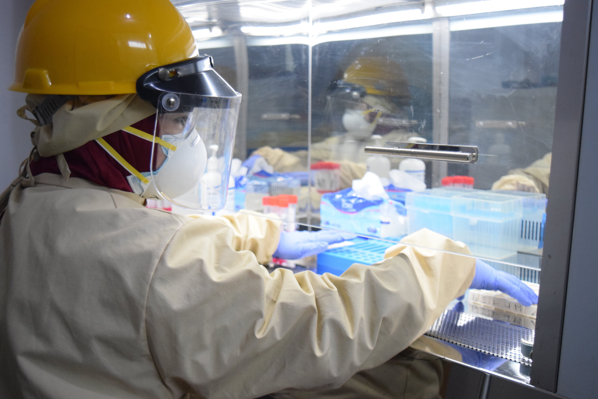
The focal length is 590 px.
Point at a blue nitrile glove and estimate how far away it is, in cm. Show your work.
Location: (307, 243)
Edge pixels: (276, 249), (354, 234)
Span in the image = sqrt((354 - 276)^2 + (249 - 234)^2) = 79 px
True span ≈ 17.7 cm
Distance = focal length * true span / span in the image = 590 * 17.7 / 79 = 132.2 cm
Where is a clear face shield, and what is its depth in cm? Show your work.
Location: (193, 146)
Edge pixels: (183, 207), (207, 68)
Span in the image = sqrt((207 - 183)^2 + (207 - 68)^2) = 141 px
True span ≈ 24.3 cm
Distance = focal length * true span / span in the image = 590 * 24.3 / 141 = 101.7 cm
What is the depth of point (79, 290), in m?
0.821
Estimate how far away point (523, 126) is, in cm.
92.0
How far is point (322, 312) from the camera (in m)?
0.855
